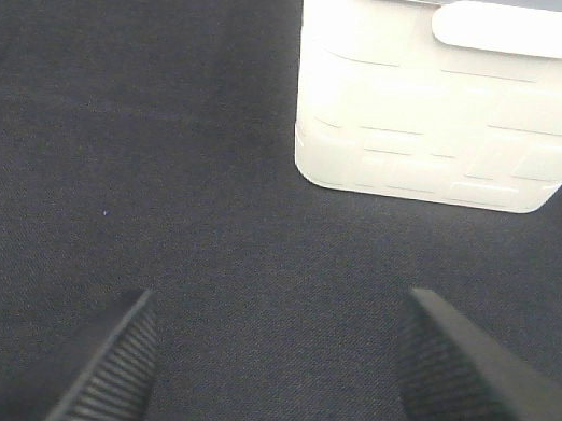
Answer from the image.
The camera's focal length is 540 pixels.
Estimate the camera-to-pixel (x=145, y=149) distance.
46.7 centimeters
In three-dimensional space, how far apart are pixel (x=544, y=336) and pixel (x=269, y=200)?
22.7 centimeters
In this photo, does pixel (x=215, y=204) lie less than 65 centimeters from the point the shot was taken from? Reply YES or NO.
YES
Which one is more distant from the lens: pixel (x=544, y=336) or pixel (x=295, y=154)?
pixel (x=295, y=154)
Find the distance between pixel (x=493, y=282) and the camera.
41.8 centimeters
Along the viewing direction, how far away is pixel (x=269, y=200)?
44.6 centimeters
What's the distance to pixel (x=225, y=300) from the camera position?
39.0 centimeters
